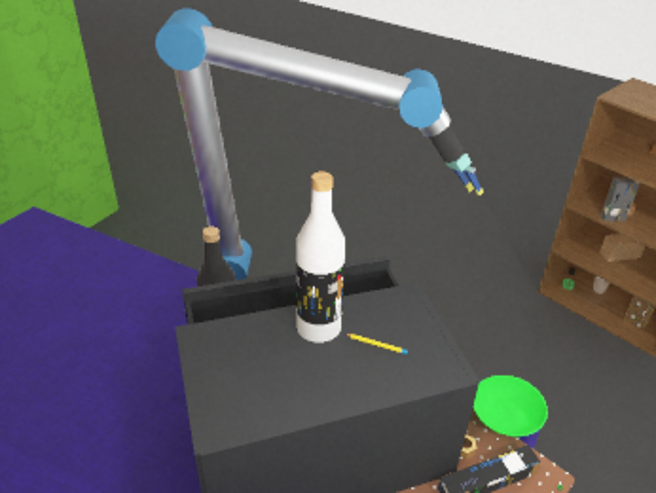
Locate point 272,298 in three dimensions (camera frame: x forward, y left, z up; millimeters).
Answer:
(1227, 104, -104)

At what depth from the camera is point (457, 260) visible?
2.804 meters

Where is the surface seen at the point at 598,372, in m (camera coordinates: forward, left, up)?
(2.253, -1.055, -0.496)

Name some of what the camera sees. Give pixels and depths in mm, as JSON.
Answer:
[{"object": "box", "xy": [488, 476], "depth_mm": 1083}, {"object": "bowl", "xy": [510, 406], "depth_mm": 1251}]

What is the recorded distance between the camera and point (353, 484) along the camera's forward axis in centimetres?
104.1

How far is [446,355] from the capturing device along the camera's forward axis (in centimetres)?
102.6

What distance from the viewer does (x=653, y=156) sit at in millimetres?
2226

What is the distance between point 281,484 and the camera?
0.976 m

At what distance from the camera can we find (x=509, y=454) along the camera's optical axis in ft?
3.676

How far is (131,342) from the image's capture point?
55.43 inches

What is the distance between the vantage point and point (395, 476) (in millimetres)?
1069
